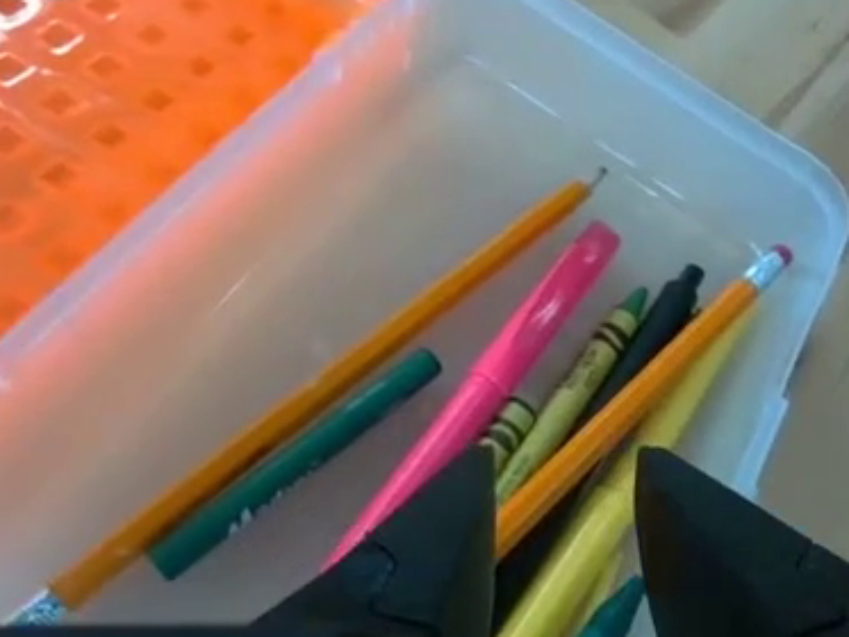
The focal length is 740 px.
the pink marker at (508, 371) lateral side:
left
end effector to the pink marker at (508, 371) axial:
0.071 m
